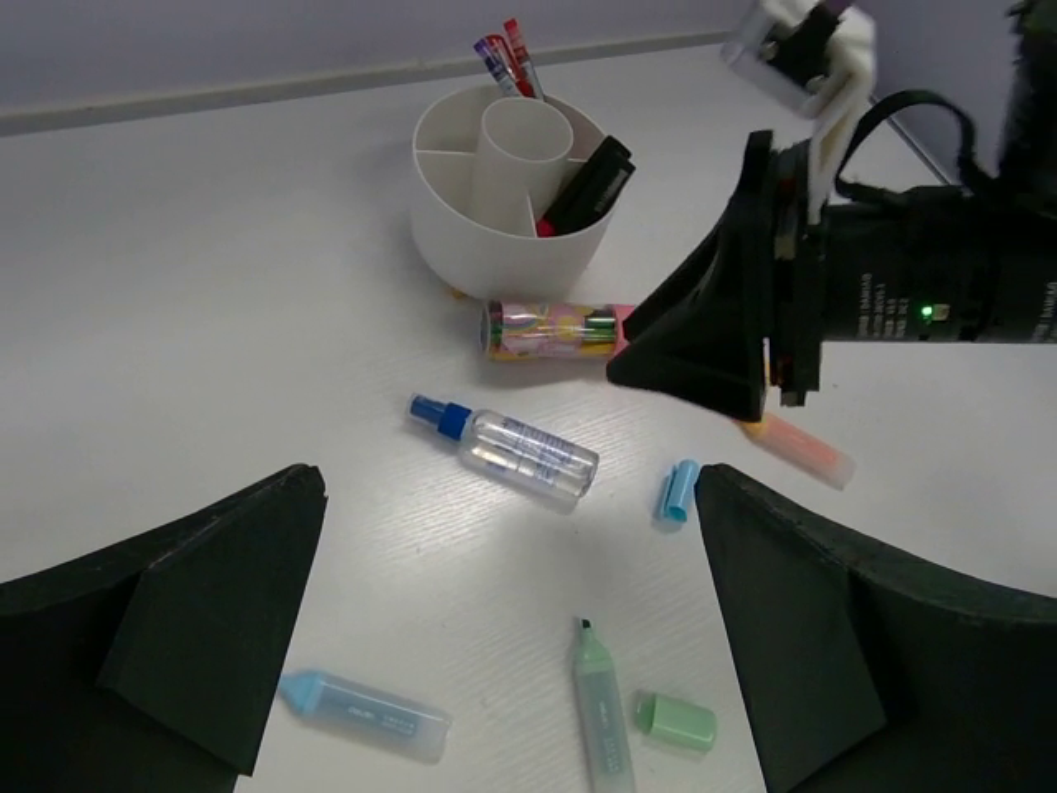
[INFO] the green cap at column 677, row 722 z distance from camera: 37.1 cm
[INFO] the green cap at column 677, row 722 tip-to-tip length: 4.6 cm
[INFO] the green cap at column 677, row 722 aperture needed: 2.3 cm
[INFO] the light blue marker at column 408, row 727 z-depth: 34.7 cm
